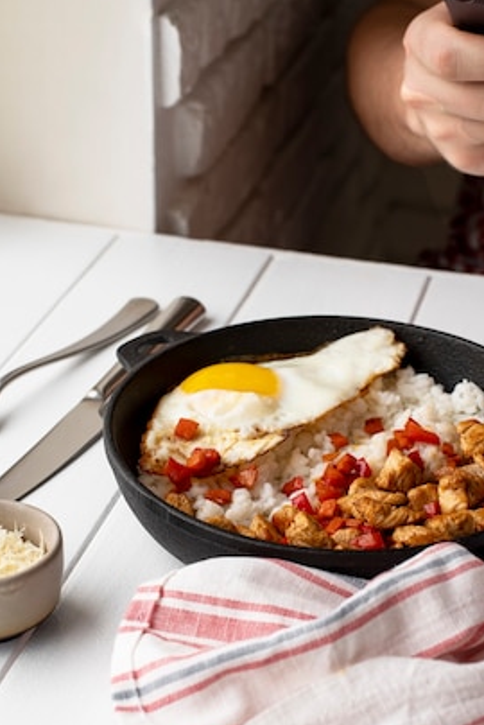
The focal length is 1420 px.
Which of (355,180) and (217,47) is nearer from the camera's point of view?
(217,47)

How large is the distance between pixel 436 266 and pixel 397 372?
81 cm

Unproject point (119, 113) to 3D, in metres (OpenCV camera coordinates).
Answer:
(-0.14, -0.28, 1.61)

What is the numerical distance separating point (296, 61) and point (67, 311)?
839 millimetres

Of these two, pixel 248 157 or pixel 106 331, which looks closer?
pixel 106 331

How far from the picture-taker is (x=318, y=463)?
3.69ft

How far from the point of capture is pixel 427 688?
2.75ft

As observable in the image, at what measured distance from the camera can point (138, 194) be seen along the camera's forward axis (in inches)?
64.7

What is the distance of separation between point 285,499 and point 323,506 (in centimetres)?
5

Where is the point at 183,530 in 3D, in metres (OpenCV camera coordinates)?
(-0.04, 0.11, 0.97)

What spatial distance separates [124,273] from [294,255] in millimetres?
195

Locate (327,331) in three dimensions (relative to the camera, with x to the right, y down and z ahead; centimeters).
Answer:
(8, -3, 125)

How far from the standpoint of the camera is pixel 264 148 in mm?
2069

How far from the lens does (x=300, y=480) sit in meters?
1.09

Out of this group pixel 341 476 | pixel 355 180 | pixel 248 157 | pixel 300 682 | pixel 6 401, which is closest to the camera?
pixel 300 682

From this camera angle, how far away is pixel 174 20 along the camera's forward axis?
1580 millimetres

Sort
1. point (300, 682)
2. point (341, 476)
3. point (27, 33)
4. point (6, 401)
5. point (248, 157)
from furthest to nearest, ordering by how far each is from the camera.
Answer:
point (248, 157)
point (27, 33)
point (6, 401)
point (341, 476)
point (300, 682)

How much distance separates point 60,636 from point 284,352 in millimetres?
377

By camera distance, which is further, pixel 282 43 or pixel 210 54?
pixel 282 43

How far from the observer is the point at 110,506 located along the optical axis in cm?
112

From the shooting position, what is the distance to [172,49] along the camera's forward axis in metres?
1.58

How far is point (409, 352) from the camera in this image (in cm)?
124

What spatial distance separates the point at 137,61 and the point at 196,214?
25cm
